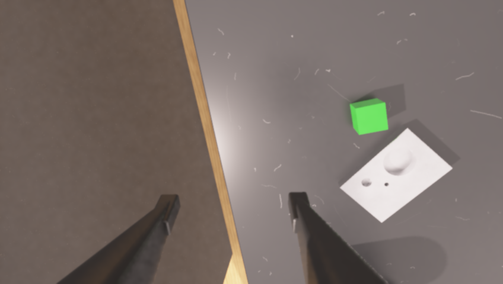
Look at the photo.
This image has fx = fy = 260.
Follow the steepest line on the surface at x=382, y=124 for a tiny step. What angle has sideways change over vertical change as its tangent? 90 degrees.
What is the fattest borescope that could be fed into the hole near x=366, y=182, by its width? 1.1 centimetres.
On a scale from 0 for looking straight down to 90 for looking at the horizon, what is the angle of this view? 20 degrees.
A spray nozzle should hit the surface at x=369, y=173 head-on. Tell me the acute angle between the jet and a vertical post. 0 degrees.
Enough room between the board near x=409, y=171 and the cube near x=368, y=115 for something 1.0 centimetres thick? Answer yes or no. Yes.
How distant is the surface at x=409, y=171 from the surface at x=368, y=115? 8.7 centimetres.
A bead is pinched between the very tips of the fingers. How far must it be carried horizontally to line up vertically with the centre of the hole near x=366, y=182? 13.7 centimetres.
